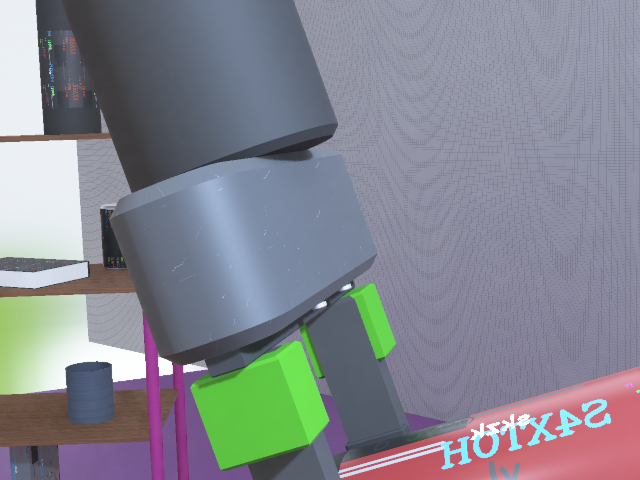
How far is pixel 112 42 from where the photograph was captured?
12.45 inches

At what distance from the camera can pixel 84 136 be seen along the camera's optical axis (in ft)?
5.060

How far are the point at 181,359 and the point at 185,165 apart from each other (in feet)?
0.206

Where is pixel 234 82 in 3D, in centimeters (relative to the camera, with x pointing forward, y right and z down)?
(31.1, -2.6, -4.7)

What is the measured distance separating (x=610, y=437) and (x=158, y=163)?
0.515 ft

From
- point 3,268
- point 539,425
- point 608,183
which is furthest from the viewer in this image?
point 608,183

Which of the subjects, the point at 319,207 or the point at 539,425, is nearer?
the point at 539,425

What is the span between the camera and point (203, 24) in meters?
0.310

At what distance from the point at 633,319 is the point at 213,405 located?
10.896 ft

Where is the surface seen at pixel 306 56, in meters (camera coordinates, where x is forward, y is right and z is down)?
(0.332, -0.004, -0.059)

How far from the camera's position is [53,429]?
1651 mm

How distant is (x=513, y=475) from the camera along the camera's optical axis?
306 mm

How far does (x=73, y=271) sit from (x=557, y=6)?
7.717 ft

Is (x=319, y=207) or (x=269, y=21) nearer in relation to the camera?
(x=269, y=21)

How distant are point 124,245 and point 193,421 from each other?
3961 millimetres

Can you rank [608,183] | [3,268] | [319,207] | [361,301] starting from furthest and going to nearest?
[608,183]
[3,268]
[361,301]
[319,207]

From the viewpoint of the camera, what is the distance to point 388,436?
38.4cm

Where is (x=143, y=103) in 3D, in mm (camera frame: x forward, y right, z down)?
(315, -54, -42)

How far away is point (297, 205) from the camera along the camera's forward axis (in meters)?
0.324

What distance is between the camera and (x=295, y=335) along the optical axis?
4.582m

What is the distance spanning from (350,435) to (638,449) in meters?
0.125

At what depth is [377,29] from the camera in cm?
406.5

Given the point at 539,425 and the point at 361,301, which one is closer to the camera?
the point at 539,425
